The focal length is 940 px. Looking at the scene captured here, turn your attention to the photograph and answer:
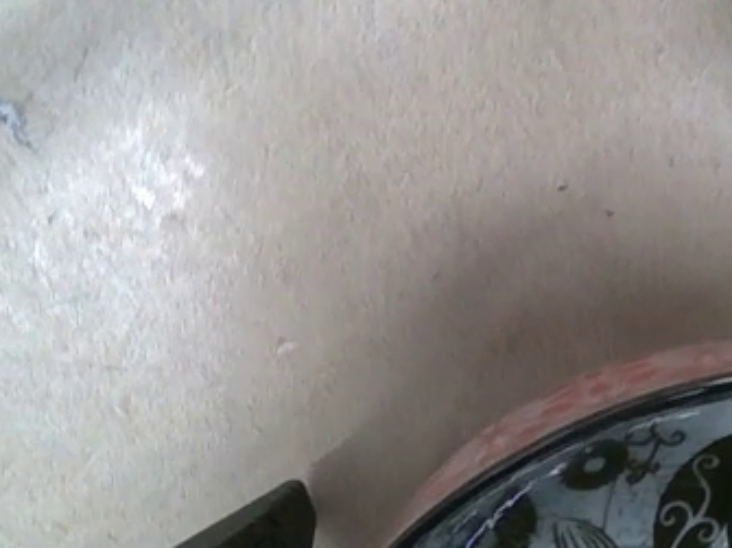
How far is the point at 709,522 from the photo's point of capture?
0.141 meters

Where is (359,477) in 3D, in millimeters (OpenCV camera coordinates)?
(-1, 33, 154)

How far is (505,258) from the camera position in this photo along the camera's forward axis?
141 millimetres

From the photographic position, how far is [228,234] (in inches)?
5.63

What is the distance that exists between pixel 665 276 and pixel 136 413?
83mm

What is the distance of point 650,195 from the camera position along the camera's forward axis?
5.35 inches

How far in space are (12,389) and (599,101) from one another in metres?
0.096

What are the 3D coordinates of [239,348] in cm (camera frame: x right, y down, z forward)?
(-1.8, 1.1, 14.9)

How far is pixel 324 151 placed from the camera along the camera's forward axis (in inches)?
5.44

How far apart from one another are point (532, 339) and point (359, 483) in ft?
0.121

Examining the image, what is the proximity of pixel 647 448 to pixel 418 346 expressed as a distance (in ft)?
0.127

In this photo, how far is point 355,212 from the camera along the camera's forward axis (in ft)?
0.461

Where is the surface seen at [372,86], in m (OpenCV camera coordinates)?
(0.002, -0.026, 0.135)

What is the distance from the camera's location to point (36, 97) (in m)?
0.139

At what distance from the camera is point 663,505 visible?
14.1 cm

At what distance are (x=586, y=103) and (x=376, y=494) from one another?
71 mm

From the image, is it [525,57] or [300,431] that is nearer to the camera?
[525,57]

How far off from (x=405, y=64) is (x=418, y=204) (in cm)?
2.0

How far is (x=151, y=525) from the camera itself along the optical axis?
0.159 metres

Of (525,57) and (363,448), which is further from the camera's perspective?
(363,448)
